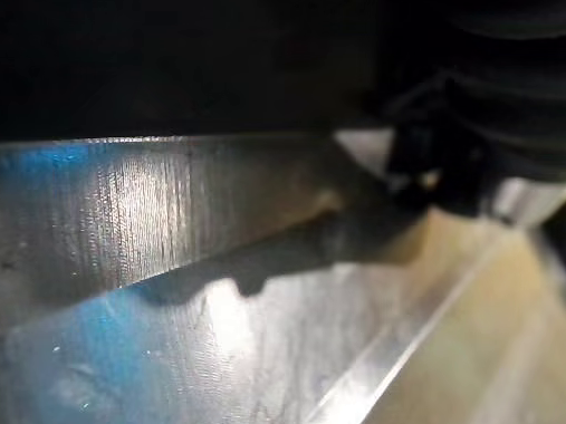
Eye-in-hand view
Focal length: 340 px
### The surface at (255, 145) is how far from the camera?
Its depth is about 0.069m.

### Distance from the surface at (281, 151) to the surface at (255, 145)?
I get 0.007m.

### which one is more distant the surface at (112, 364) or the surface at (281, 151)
That's the surface at (281, 151).

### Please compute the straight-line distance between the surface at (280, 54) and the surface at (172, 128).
Best guess: 0.023m.

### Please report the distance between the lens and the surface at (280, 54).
Close to 0.059m.

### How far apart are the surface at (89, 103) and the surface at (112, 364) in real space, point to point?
I get 0.036m.

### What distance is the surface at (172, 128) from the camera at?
0.059m.

